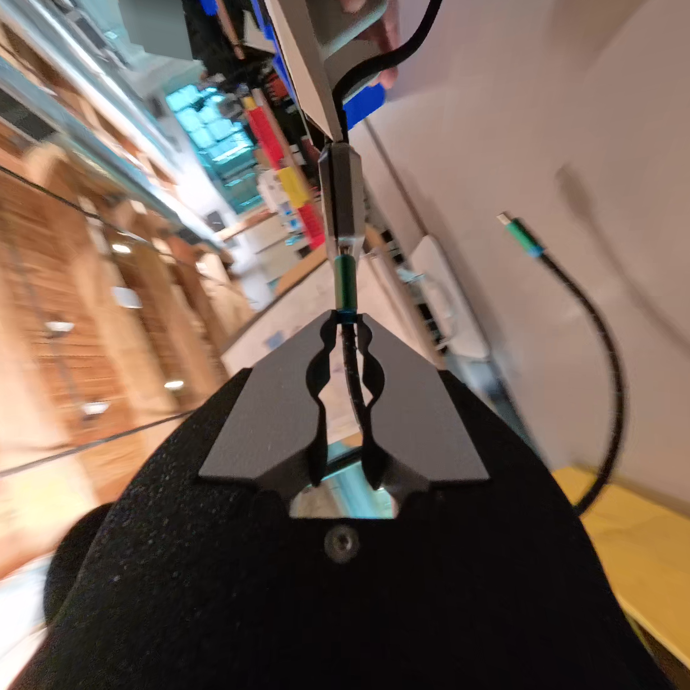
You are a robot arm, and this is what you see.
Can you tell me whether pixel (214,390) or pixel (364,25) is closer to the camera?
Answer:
pixel (364,25)
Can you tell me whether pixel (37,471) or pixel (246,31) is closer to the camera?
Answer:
pixel (37,471)
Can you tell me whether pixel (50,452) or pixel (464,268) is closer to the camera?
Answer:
pixel (464,268)
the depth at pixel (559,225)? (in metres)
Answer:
approximately 0.2 m
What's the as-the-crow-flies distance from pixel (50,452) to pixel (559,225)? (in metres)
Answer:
approximately 3.0 m
